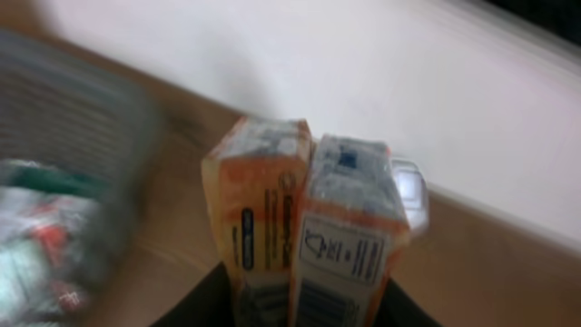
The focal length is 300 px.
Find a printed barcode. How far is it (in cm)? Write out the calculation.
Pixel: (328, 310)
Endpoints: (299, 302), (352, 302)
Size in pixels = 352 − 299 = 53 px
Physical size ≈ 1.2 cm
Depth = focal length × physical size / size in pixels = 300 × 1.2 / 53 = 6.8 cm
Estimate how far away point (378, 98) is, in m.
0.552
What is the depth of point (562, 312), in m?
0.687
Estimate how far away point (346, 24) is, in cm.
45.7
